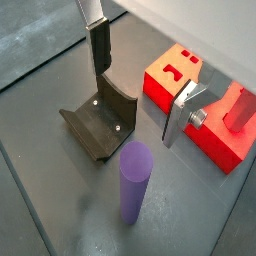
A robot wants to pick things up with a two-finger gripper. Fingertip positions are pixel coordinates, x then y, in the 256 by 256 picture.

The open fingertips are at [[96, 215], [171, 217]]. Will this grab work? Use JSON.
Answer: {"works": false, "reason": "slips"}

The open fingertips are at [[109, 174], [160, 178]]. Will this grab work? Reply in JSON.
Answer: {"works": true}

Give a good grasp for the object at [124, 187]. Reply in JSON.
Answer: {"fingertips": [[109, 171], [159, 183]]}

